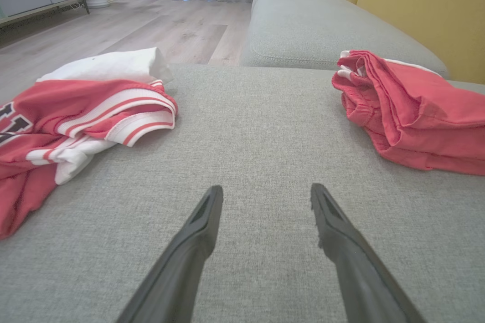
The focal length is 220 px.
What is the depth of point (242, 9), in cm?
265.8
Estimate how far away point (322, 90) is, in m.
0.298
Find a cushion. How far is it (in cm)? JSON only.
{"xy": [459, 229], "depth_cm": 16.0}
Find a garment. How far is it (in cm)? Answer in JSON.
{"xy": [436, 126], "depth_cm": 16.8}
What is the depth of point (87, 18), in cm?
203.1
